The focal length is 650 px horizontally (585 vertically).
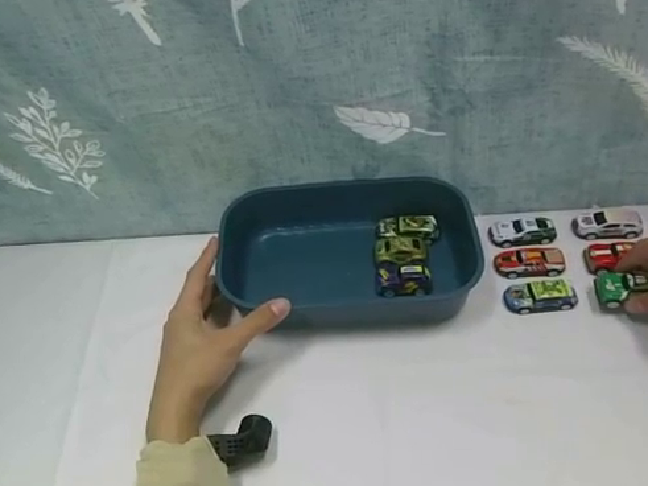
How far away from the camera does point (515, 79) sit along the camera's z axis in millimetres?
557

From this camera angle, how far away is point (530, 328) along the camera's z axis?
0.612 metres

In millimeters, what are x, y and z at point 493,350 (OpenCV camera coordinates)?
(153, 107, 599)

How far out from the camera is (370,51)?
529 millimetres

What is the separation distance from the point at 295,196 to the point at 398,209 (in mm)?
108

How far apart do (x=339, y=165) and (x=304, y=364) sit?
218 mm

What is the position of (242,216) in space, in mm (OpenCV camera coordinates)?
(-85, -31, 671)

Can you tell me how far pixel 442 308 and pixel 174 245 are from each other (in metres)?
0.296

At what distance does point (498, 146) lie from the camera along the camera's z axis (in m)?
0.628

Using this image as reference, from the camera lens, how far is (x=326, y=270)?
665 millimetres

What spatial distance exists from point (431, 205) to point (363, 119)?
148 mm

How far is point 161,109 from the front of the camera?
0.568m

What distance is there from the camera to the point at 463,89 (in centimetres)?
56.3

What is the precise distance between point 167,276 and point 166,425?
8.65 inches

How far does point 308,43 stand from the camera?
0.504 m

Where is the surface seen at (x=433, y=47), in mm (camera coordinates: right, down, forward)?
(89, -178, 530)

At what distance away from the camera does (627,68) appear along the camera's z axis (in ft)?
1.748
